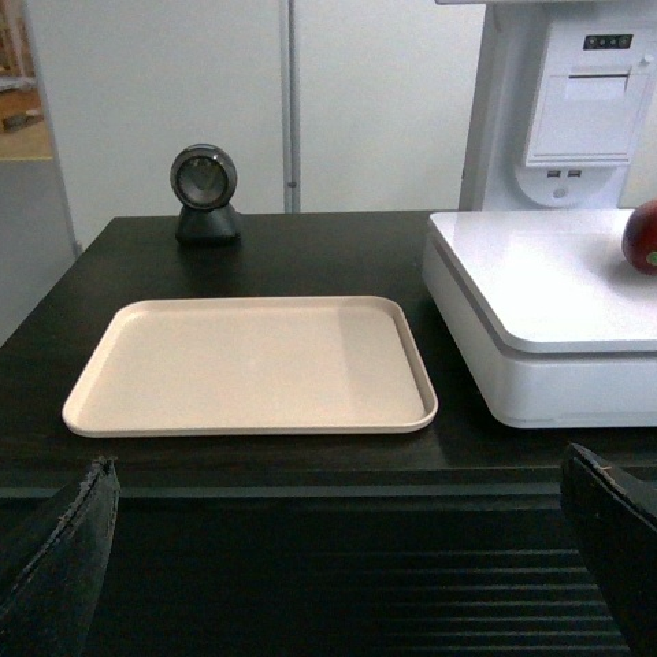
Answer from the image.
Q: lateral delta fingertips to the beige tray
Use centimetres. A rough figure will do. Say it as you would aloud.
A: One centimetre to the left
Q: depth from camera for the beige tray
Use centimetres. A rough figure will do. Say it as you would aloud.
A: Fifty-one centimetres
